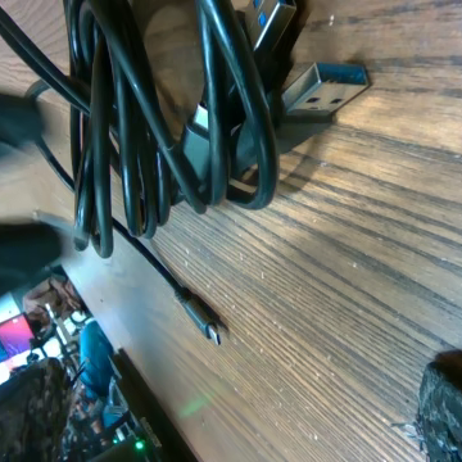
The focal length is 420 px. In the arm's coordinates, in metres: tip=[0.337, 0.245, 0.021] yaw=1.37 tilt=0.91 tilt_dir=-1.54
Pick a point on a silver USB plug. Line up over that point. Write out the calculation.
Silver USB plug: pixel (330, 84)
Where the gripper would land: (351, 313)
Offset right in the picture ≈ -0.008 m
Offset up in the picture ≈ 0.061 m
Picture right, in the arm's axes = (cos(yaw), sin(yaw)) = (cos(1.37), sin(1.37)) = (0.199, 0.980)
Picture up, in the arm's axes = (-sin(yaw), cos(yaw)) = (-0.980, 0.199)
Move = offset right × picture right + offset up × picture up = -0.008 × (0.199, 0.980) + 0.061 × (-0.980, 0.199) = (-0.061, 0.004) m
Goal = tip + move = (0.337, 0.245) + (-0.061, 0.004) = (0.276, 0.249) m
Length of the move = √((-0.061)² + 0.004²) = 0.061 m
Lined up before moving (within 0.02 m)? 0.061 ≥ 0.02, so no
